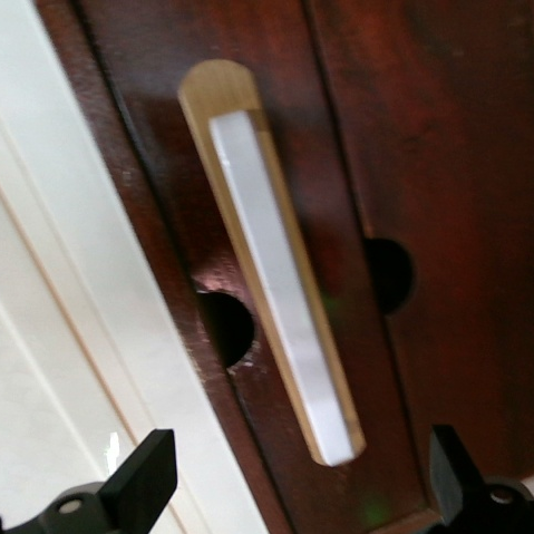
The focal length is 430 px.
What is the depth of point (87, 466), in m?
0.21
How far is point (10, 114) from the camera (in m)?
0.16
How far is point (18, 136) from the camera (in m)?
0.16
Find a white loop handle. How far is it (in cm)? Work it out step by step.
Location: (279, 302)
Opposite edges: (207, 61), (341, 464)
Apparent size = √((341 - 207)² + (464 - 61)²) = 425 px
Actual size ≈ 18.7 cm
Distance from the camera = focal length × actual size / apparent size = 430 × 18.7 / 425 = 18.9 cm
